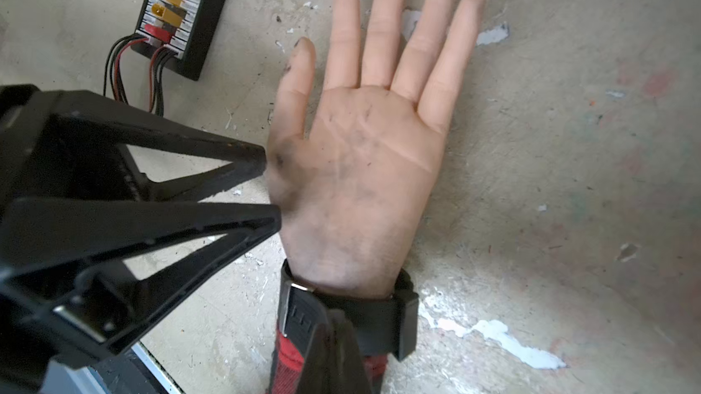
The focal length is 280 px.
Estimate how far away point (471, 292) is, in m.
0.158
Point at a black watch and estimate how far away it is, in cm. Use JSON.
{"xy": [382, 319], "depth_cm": 12.1}
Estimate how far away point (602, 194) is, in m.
0.137
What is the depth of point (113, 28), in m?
0.279
